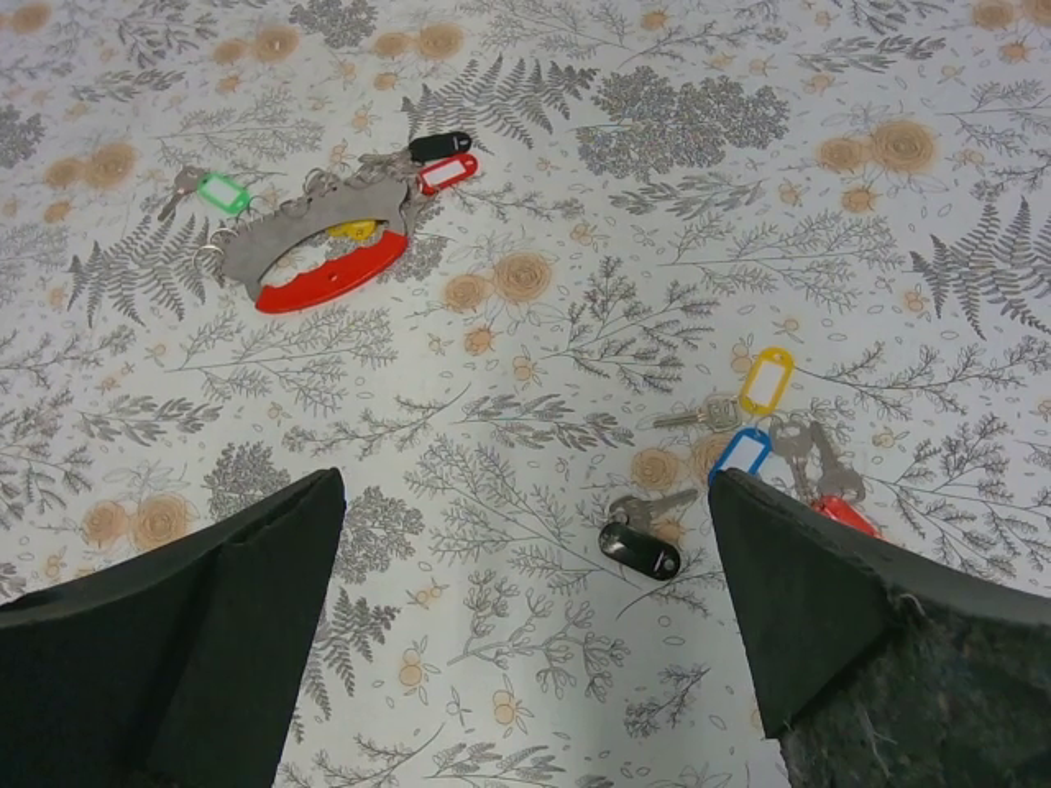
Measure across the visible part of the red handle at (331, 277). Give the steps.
Real size: about 11.6 cm
Opposite edges: (260, 311), (407, 242)
Apparent size = sqrt((407 - 260)^2 + (311 - 242)^2) = 162 px
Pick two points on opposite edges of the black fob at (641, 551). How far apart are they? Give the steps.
Real size: about 4.9 cm
Opposite edges: (600, 532), (679, 569)
Apparent size = sqrt((679 - 600)^2 + (569 - 532)^2) = 87 px
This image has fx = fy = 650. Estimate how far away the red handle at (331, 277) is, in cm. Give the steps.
Distance = focal length * real size / apparent size = 650 * 11.6 / 162 = 46.5 cm
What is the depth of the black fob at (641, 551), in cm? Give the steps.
Distance = focal length * real size / apparent size = 650 * 4.9 / 87 = 36.6 cm
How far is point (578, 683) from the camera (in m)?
0.356
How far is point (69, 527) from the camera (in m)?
0.422
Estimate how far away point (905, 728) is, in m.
0.074
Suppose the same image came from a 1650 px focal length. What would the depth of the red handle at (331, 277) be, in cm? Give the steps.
Distance = focal length * real size / apparent size = 1650 * 11.6 / 162 = 118.1 cm
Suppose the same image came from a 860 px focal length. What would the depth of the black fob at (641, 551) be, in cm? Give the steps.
Distance = focal length * real size / apparent size = 860 * 4.9 / 87 = 48.4 cm
